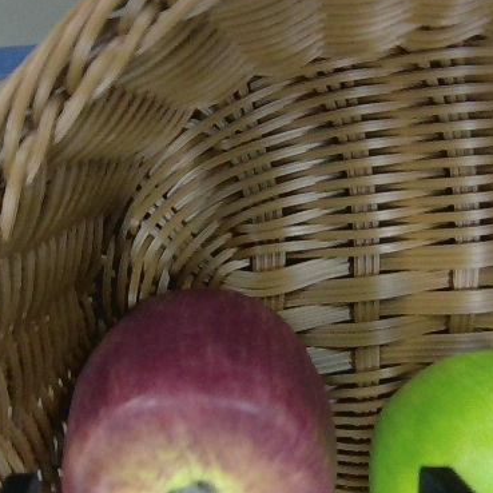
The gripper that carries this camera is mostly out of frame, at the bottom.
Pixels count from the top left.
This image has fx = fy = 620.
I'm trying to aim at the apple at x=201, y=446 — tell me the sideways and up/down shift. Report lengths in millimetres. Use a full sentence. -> The sideways and vertical offset from the gripper's axis to the apple at x=201, y=446 is 6 millimeters to the left and 12 millimeters up.
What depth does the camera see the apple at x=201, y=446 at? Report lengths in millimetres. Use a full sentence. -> Looking through the camera, the apple at x=201, y=446 is about 153 millimeters away.
